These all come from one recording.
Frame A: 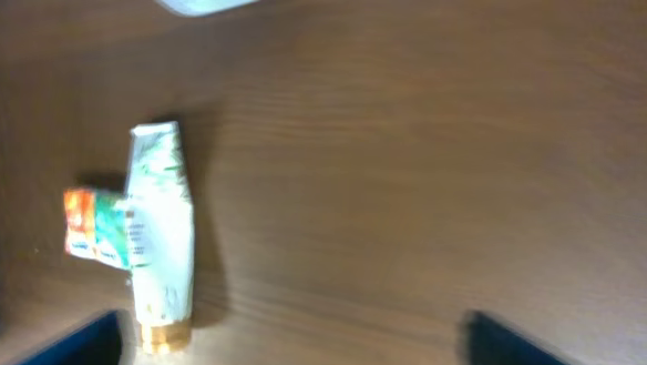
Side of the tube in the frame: left.
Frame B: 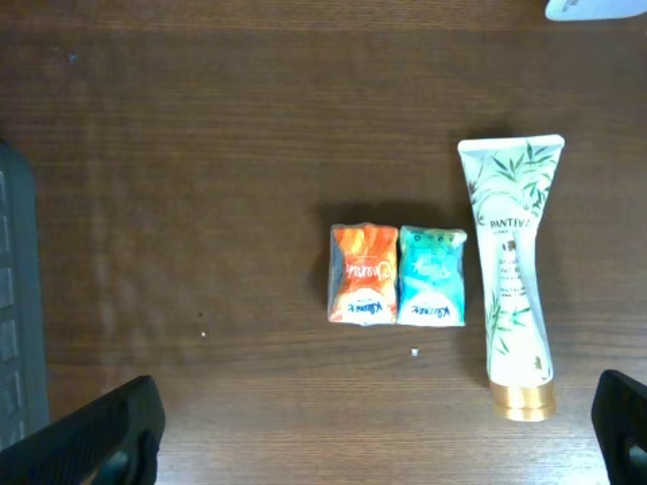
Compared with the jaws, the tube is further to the right in the image.
